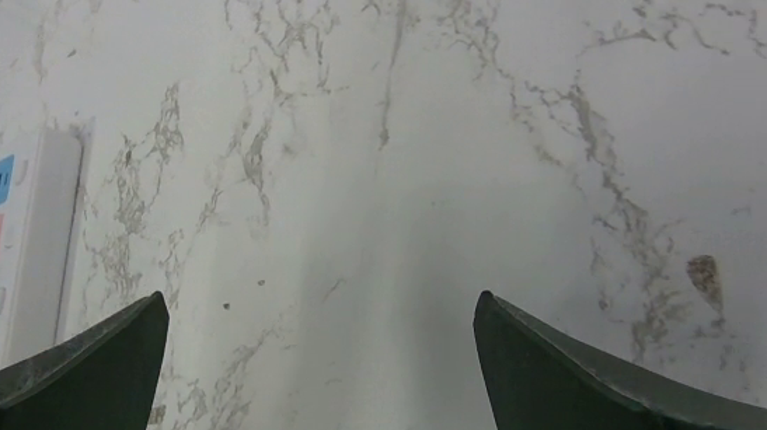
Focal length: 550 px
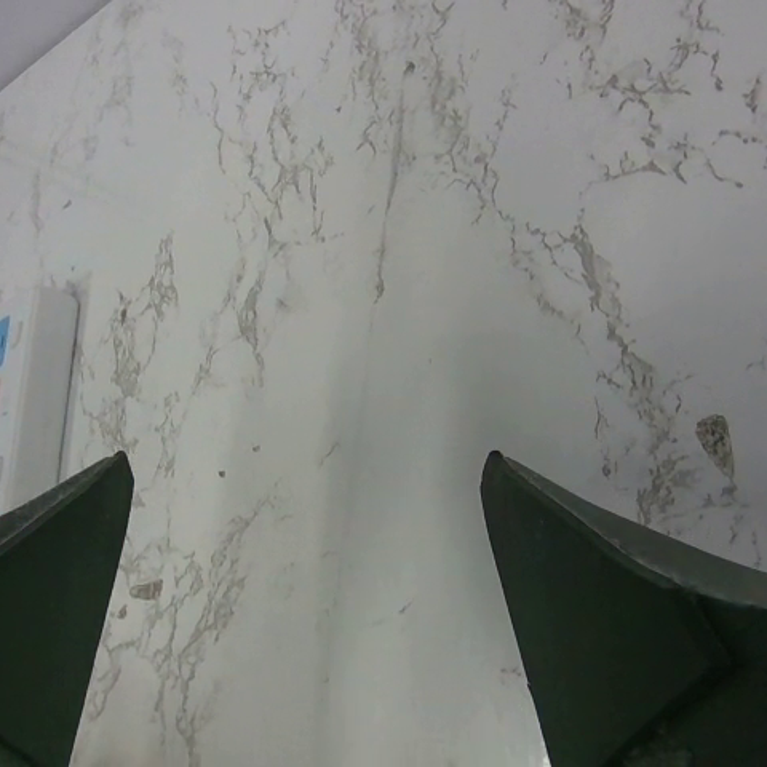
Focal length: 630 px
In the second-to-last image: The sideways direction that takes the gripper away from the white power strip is right.
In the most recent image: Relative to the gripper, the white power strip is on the left.
